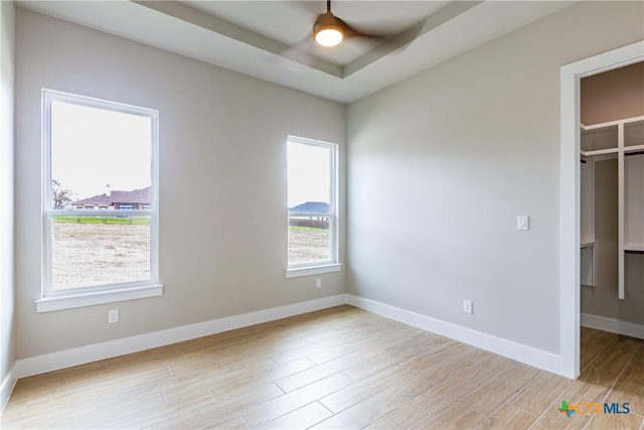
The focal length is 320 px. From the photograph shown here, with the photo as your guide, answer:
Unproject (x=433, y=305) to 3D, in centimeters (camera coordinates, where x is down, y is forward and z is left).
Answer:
(99, 346, -122)

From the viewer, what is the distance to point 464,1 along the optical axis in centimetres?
249

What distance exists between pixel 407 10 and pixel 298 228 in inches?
104

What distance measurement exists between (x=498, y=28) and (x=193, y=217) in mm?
3340

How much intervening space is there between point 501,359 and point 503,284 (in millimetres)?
647

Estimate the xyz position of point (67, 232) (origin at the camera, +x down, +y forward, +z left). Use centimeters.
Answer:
(15, 270, 217)

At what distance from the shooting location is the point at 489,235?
9.77 ft

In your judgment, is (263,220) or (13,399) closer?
(13,399)

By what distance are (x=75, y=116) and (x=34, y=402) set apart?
7.26 feet

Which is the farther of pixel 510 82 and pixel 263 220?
pixel 263 220

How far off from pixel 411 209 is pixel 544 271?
145cm

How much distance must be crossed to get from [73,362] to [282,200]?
2.48 meters

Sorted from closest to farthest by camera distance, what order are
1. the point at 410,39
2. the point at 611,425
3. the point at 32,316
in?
the point at 611,425
the point at 32,316
the point at 410,39

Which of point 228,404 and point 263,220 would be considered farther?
point 263,220

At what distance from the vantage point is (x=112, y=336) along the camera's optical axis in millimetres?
2822

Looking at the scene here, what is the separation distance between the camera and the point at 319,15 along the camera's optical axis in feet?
9.20

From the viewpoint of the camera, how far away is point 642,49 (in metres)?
2.13

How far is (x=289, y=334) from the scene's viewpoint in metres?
3.36

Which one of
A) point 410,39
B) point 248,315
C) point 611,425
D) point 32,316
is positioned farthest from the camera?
point 248,315

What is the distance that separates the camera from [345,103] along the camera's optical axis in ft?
14.8

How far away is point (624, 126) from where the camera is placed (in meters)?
3.16

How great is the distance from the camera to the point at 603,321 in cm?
345

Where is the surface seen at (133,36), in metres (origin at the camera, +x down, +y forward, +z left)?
(-1.62, 2.87, 1.71)
